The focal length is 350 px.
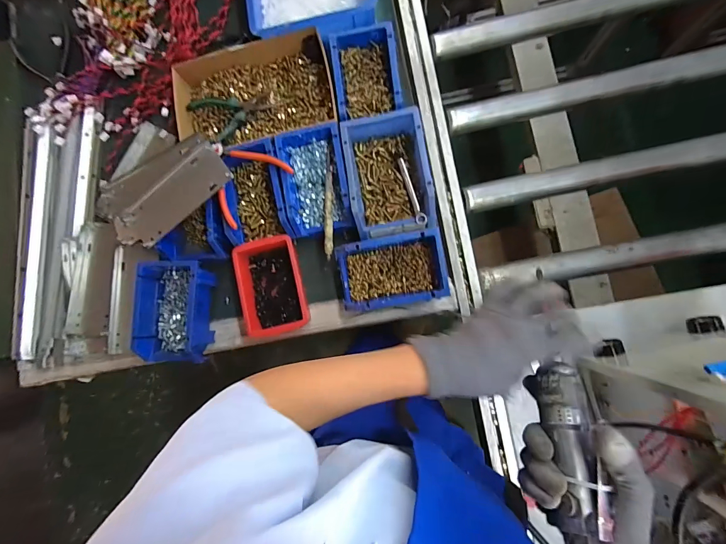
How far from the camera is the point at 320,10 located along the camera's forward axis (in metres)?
0.606

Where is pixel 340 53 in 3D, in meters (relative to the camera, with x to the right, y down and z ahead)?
(-0.038, -0.360, 0.577)

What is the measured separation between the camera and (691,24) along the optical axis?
113.9cm

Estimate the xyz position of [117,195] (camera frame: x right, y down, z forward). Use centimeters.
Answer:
(-36.7, -11.5, 52.5)

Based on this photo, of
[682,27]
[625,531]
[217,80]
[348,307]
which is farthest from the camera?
[682,27]

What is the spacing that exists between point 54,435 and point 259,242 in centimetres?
147.2

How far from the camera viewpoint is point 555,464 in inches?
12.18

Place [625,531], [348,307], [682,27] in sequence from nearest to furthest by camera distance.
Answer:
[625,531], [348,307], [682,27]

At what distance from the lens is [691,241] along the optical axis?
0.571 meters

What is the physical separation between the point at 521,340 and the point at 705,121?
1.367 metres

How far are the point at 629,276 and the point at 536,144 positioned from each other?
622 mm

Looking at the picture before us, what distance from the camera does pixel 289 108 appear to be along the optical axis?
61.2 centimetres

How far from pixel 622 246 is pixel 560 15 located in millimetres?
431

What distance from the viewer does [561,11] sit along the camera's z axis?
634mm

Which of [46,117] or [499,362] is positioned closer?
[499,362]

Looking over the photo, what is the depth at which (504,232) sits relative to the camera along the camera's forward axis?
4.013 ft

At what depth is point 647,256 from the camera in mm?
572

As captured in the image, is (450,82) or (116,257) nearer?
(116,257)

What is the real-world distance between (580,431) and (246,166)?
0.580m

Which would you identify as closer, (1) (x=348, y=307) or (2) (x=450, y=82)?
(1) (x=348, y=307)

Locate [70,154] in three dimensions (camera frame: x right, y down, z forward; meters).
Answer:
(-0.529, -0.214, 0.634)

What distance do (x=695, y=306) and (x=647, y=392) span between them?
199 mm

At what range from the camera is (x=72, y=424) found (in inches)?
54.01
